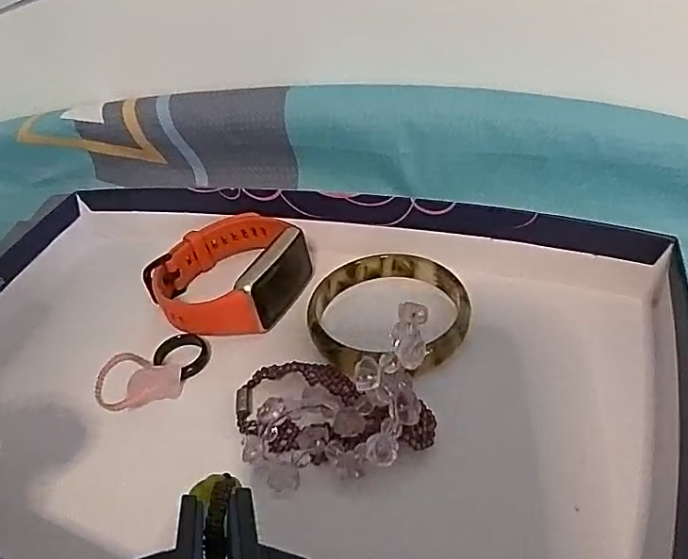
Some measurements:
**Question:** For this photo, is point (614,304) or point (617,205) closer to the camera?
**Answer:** Point (614,304)

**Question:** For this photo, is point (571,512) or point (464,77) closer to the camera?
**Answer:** Point (571,512)

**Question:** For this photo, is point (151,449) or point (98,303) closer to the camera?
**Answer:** Point (151,449)

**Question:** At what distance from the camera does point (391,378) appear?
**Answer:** 182 mm

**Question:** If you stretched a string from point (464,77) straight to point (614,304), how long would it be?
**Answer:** 142 mm

